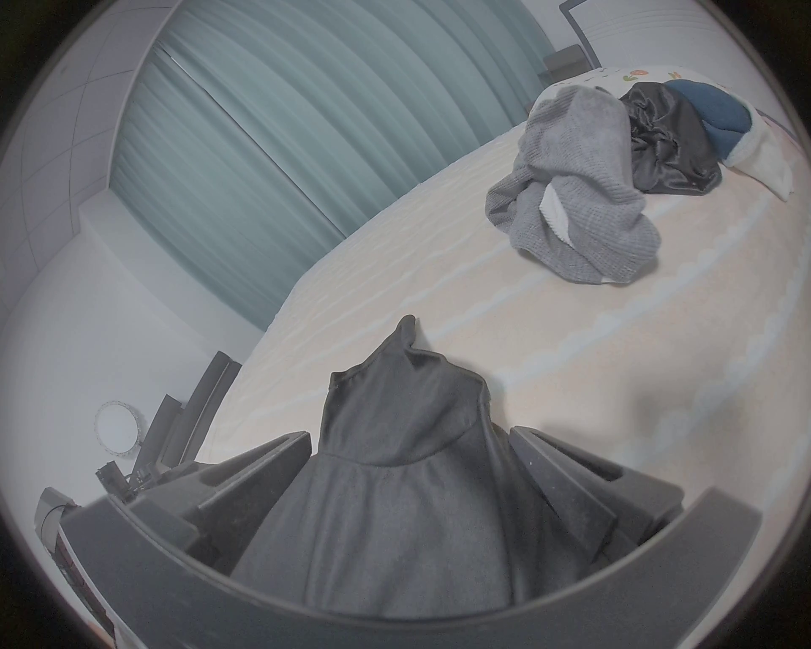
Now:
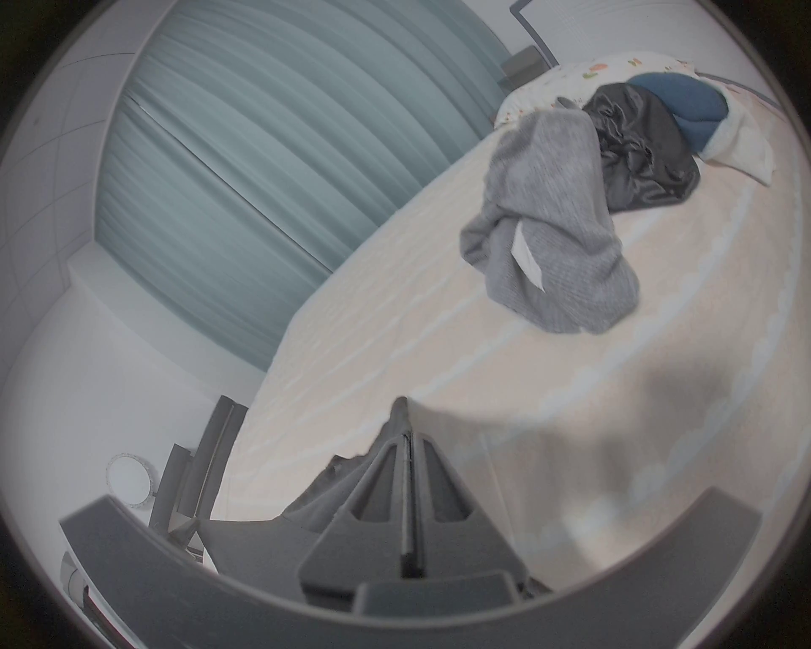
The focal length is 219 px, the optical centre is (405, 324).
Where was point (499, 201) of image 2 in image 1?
[531, 161]
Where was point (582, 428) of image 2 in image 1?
[603, 369]
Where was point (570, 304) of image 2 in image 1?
[595, 248]
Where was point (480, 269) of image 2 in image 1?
[504, 229]
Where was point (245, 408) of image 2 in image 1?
[239, 365]
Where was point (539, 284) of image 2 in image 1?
[564, 236]
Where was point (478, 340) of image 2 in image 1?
[497, 288]
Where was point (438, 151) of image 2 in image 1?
[470, 132]
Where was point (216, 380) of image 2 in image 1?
[216, 336]
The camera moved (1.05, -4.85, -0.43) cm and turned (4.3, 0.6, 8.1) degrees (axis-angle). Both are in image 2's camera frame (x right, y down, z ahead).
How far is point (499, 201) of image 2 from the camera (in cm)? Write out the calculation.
Match in image 1: (531, 161)
Lens distortion: too large to triangulate
Estimated depth ≈ 19.3 cm
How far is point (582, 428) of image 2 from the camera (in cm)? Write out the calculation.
Match in image 1: (603, 369)
Lens distortion: too large to triangulate
Estimated depth ≈ 10.8 cm
